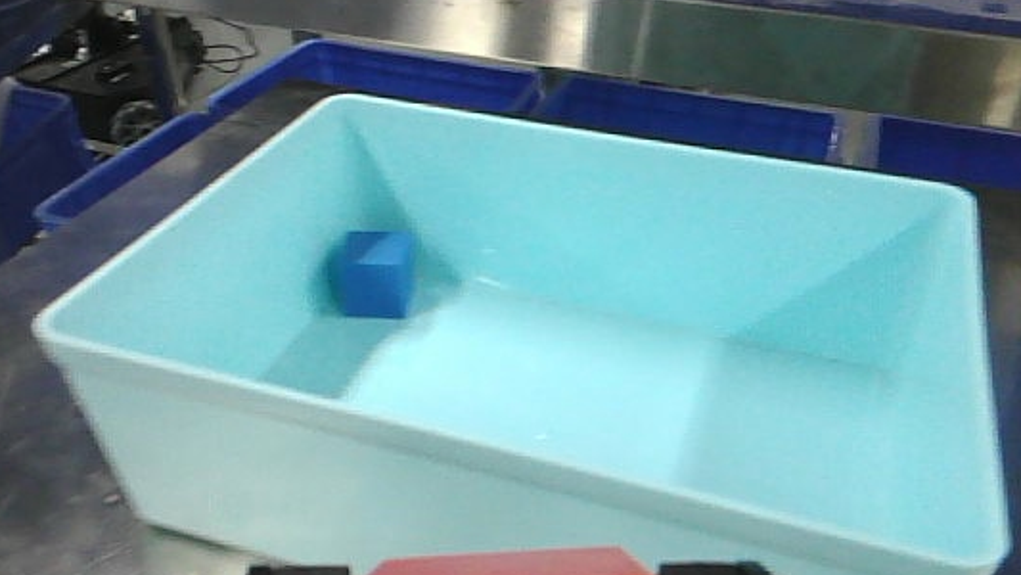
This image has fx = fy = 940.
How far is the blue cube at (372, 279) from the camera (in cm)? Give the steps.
True span ≈ 4.5 cm
Endpoints: (372, 232), (372, 317)
Span in the image = 317 − 232 = 85 px
Distance = focal length × true span / span in the image = 940 × 4.5 / 85 = 49.8 cm
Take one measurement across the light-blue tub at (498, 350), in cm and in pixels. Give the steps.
True span ≈ 31.7 cm
Endpoints: (97, 273), (994, 445)
Span in the image = √((994 − 97)² + (445 − 273)²) = 913 px
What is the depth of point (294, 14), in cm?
74.9
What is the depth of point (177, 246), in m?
0.393
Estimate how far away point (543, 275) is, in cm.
51.9
